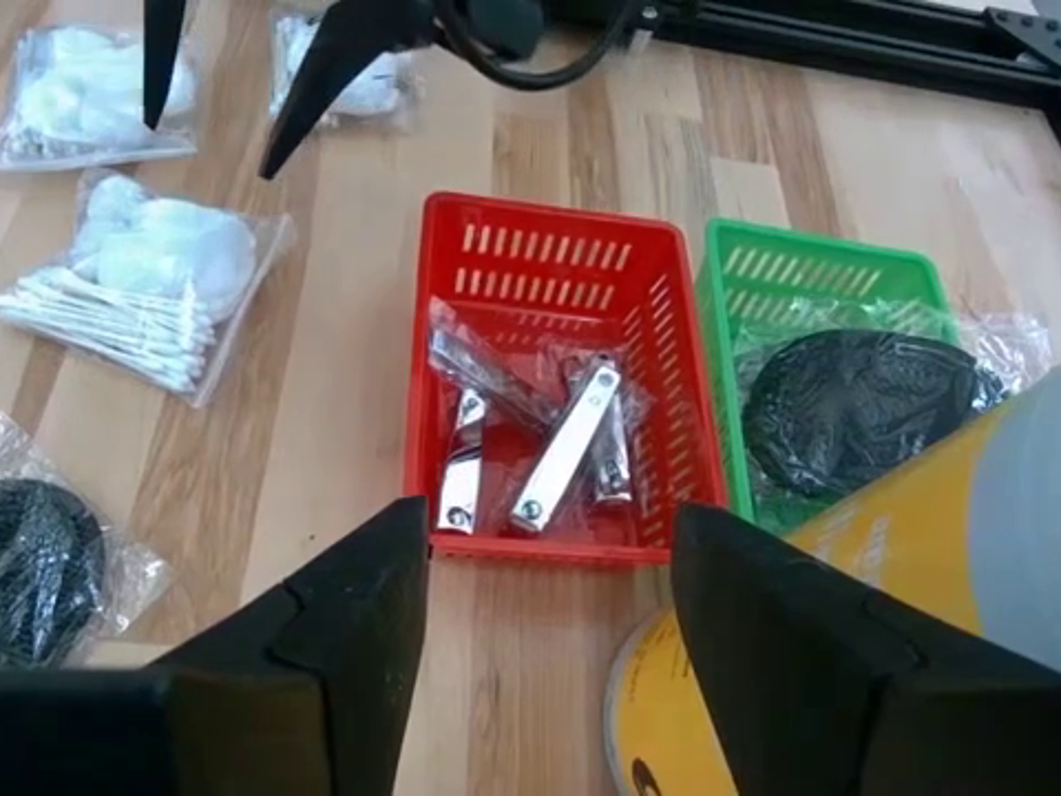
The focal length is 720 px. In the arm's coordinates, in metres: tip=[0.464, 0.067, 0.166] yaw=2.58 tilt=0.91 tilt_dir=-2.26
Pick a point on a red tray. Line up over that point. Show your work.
Red tray: at (553, 376)
Spot straight below the gripper: (432, 698)
Offset right in the image ~ 0.050 m
Offset up in the image ~ 0.139 m
Image right, in the arm's axes = (cos(yaw), sin(yaw)) = (cos(2.58), sin(2.58)) = (-0.846, 0.533)
Image up, in the arm's axes = (-sin(yaw), cos(yaw)) = (-0.533, -0.846)
Move = offset right * image right + offset up * image up = 0.050 * (-0.846, 0.533) + 0.139 * (-0.533, -0.846) = (-0.116, -0.091) m
Goal = tip + move = (0.464, 0.067) + (-0.116, -0.091) = (0.348, -0.024) m
Distance to move = sqrt((-0.116)**2 + (-0.091)**2) = 0.147 m
Already lined up (within 0.02 m)? 0.147 >= 0.02, so no
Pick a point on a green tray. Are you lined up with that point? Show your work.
Green tray: at (834, 299)
Spot straight below the gripper: (432, 698)
Offset right in the image ~ 0.184 m
Offset up in the image ~ 0.179 m
Image right, in the arm's axes = (cos(yaw), sin(yaw)) = (cos(2.58), sin(2.58)) = (-0.846, 0.533)
Image up, in the arm's axes = (-sin(yaw), cos(yaw)) = (-0.533, -0.846)
Move = offset right * image right + offset up * image up = 0.184 * (-0.846, 0.533) + 0.179 * (-0.533, -0.846) = (-0.251, -0.053) m
Goal = tip + move = (0.464, 0.067) + (-0.251, -0.053) = (0.213, 0.014) m
Distance to move = sqrt((-0.251)**2 + (-0.053)**2) = 0.257 m
Lined up (within 0.02 m)? 0.257 >= 0.02, so no
